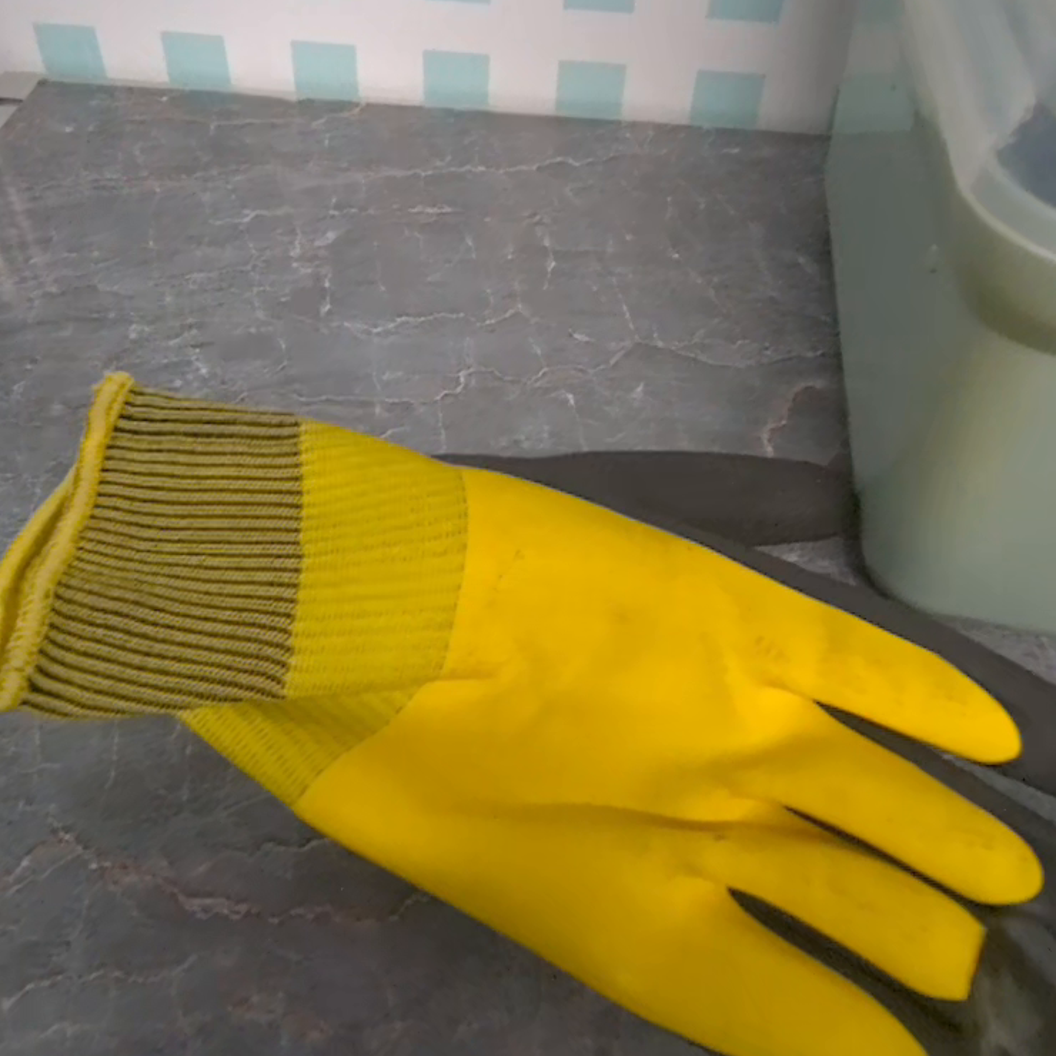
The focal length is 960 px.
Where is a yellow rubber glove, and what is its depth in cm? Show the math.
Pixel: (505, 681)
Edges: (439, 896), (619, 517)
Size in the image = sqrt((619 - 439)^2 + (896 - 517)^2) = 420 px
True size ≈ 7.8 cm
Distance = focal length * true size / size in the image = 960 * 7.8 / 420 = 17.8 cm
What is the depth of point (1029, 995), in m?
0.08
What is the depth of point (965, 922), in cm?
15.9
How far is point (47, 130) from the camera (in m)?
0.40
